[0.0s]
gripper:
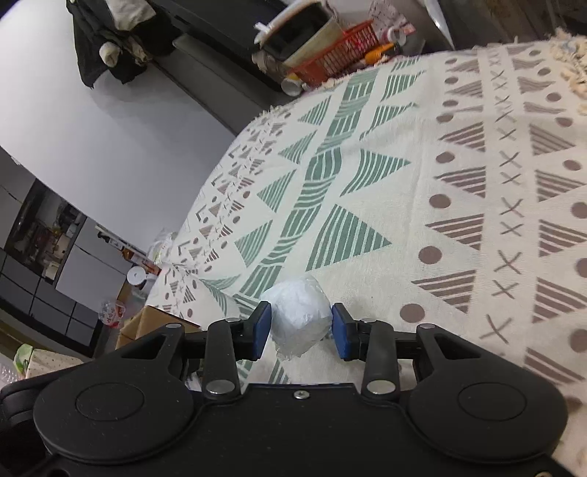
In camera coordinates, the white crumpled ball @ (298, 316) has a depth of 5 inches.
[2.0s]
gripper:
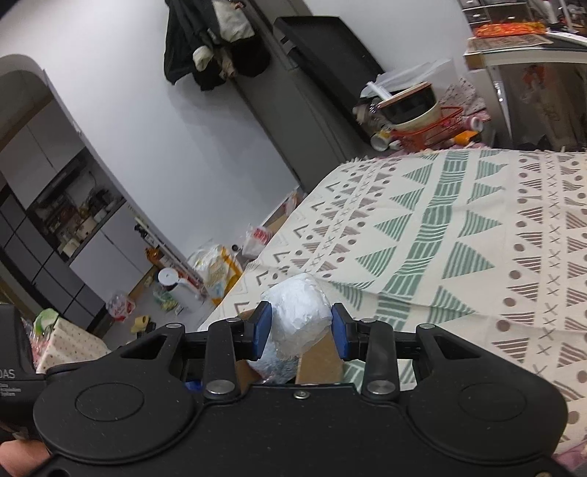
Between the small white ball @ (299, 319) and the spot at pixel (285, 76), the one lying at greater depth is the spot at pixel (285, 76).
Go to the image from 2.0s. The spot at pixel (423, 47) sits 29 inches from the camera.
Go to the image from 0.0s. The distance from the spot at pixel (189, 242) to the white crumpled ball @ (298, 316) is 18 inches.
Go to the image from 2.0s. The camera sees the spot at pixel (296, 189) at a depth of 72 inches.
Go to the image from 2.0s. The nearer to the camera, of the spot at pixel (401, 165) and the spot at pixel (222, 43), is the spot at pixel (401, 165).
